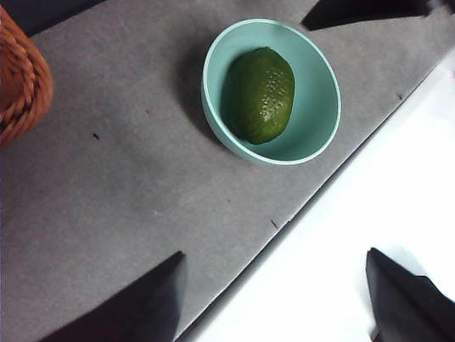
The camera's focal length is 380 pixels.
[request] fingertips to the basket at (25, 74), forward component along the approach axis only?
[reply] 12.1cm
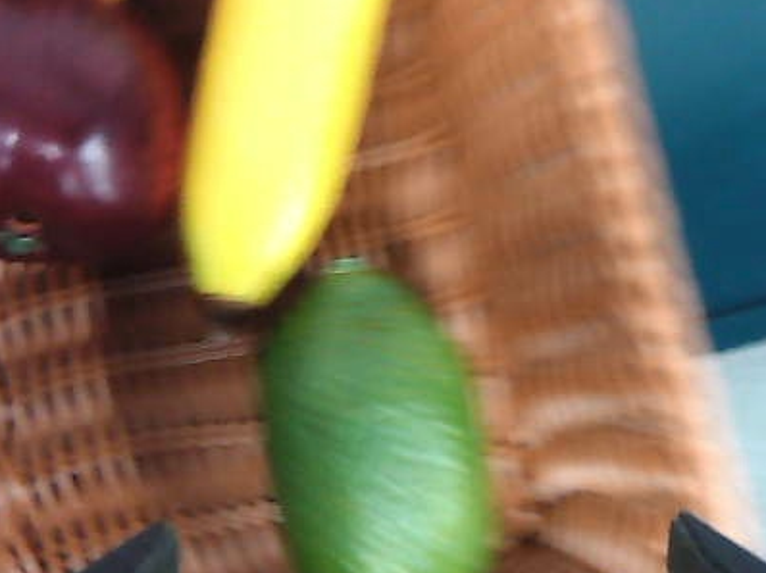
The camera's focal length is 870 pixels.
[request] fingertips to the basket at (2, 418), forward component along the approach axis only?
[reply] 9.1cm
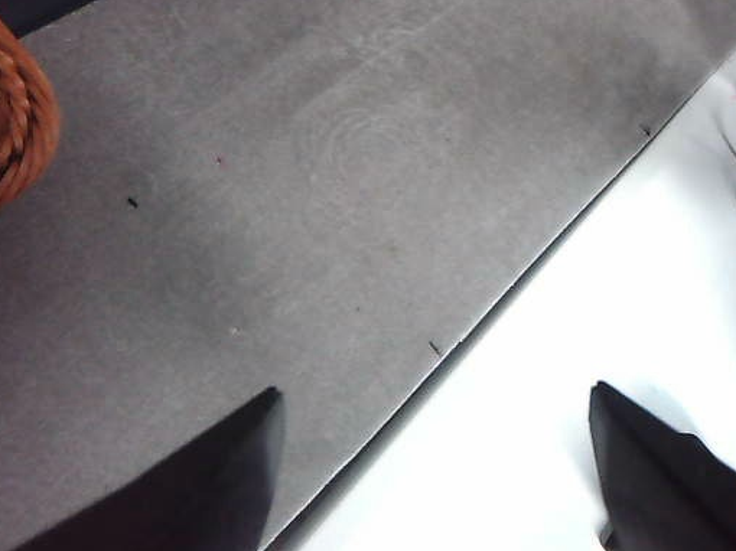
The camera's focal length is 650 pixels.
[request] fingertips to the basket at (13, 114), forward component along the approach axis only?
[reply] 11.9cm
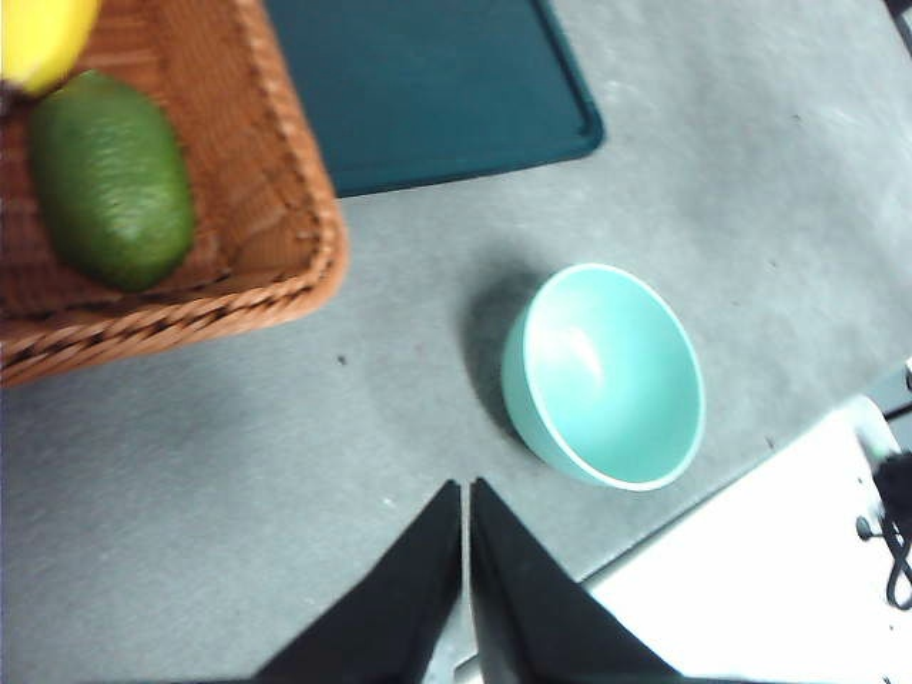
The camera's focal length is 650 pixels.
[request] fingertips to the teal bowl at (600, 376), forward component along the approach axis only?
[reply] 26.8cm
